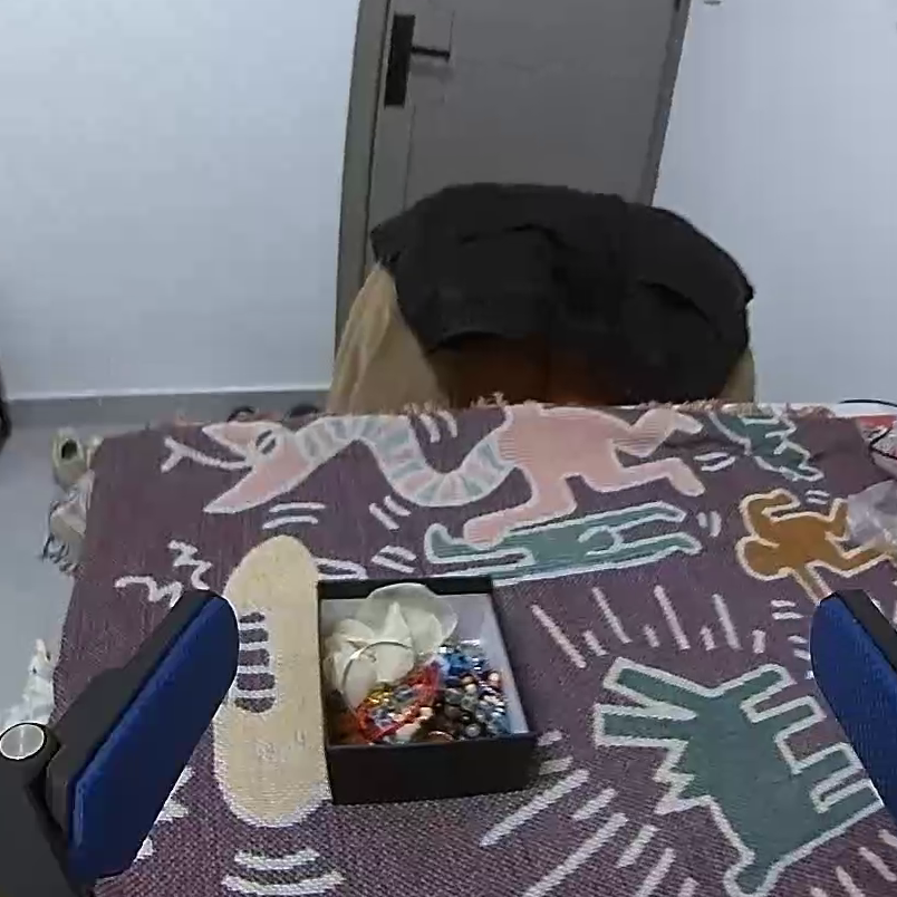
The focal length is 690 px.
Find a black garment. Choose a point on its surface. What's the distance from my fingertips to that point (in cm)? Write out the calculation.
Where the fingertips would meet: at (518, 572), depth ≈ 13.1 cm
Black garment: at (616, 285), depth ≈ 82.6 cm
Ahead = object depth − fingertip depth = 82.6 − 13.1 = 69.5 cm
Right of the fingertips ≈ 11.8 cm
Down from the fingertips ≈ -16.7 cm
Straight-line distance = √(ahead² + right² + down²) = √(69.5² + 11.8² + (-16.7)²) = 72.4 cm
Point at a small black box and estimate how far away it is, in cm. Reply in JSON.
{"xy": [499, 762], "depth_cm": 30.5}
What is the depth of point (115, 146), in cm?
139.1
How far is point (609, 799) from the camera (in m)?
0.326
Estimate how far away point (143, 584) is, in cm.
39.9
